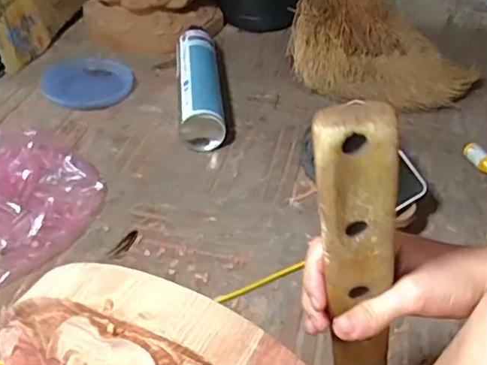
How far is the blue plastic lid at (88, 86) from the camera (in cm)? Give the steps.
Edge pixels: (40, 84), (135, 84)
True size ≈ 15.1 cm
Size in the image = 135 − 40 = 95 px
Focal length ≈ 570 px
Depth = focal length × true size ÷ size in the image = 570 × 15.1 ÷ 95 = 90.6 cm
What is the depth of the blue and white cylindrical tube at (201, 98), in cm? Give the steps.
Edge pixels: (198, 29), (204, 151)
True size ≈ 19.1 cm
Size in the image = √((204 − 198)² + (151 − 29)²) = 122 px
Depth = focal length × true size ÷ size in the image = 570 × 19.1 ÷ 122 = 89.2 cm
